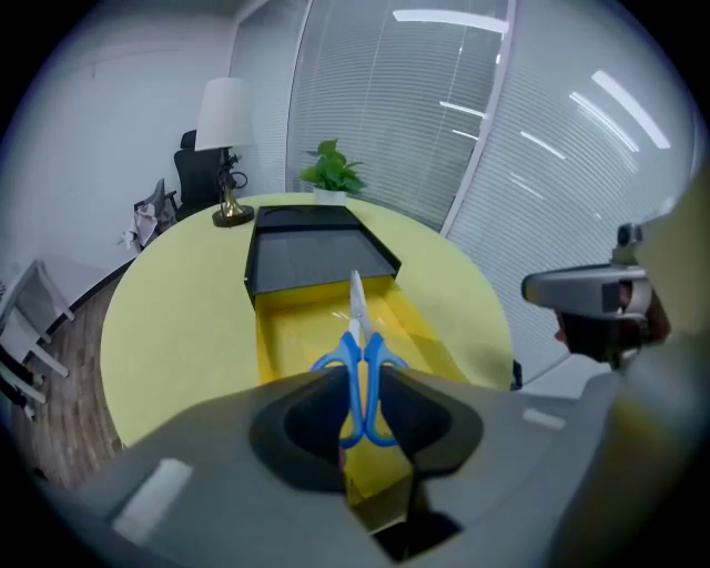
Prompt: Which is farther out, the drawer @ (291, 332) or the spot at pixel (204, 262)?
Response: spot at pixel (204, 262)

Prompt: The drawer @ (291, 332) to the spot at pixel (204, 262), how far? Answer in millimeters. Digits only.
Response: 267

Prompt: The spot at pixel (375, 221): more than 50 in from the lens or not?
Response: no

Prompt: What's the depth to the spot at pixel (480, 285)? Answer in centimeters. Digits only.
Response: 39.6

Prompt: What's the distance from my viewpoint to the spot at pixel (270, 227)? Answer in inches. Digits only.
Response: 10.6

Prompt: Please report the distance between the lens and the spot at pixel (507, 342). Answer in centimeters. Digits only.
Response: 25.7

